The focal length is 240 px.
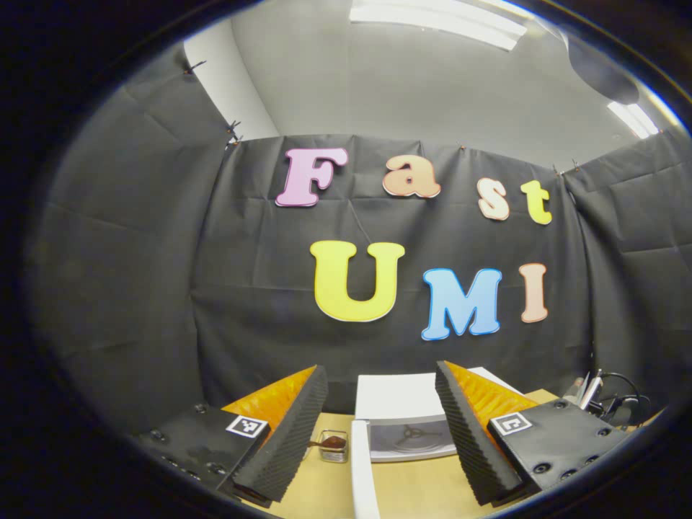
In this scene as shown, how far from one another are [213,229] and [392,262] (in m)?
0.739

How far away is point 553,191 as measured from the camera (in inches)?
36.47

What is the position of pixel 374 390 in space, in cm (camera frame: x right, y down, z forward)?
(6.4, 40.5, 53.2)

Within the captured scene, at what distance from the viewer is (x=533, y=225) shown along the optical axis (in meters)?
0.886

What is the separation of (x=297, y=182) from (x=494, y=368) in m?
1.275

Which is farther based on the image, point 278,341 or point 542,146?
point 542,146

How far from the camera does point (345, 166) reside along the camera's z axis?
0.996 metres

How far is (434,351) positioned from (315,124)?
2.984 meters

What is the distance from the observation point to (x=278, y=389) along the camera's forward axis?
0.355 ft

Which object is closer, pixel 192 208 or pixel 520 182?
pixel 192 208

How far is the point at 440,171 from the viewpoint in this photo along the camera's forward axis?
3.207ft

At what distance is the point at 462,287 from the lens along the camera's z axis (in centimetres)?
82.5

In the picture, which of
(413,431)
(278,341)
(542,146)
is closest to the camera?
(413,431)

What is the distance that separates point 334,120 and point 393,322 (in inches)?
106.41

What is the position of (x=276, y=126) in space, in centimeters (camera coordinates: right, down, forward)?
(-102.7, -202.7, 255.0)

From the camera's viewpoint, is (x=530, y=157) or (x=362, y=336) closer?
(x=362, y=336)

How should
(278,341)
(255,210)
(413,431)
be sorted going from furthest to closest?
(255,210)
(278,341)
(413,431)

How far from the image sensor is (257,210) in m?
0.896

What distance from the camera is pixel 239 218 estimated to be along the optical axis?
870 mm

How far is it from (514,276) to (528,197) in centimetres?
54.4

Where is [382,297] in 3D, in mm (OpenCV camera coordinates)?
(130, 156, 816)

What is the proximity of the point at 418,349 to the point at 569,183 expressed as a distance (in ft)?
4.970

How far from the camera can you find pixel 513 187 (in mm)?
952
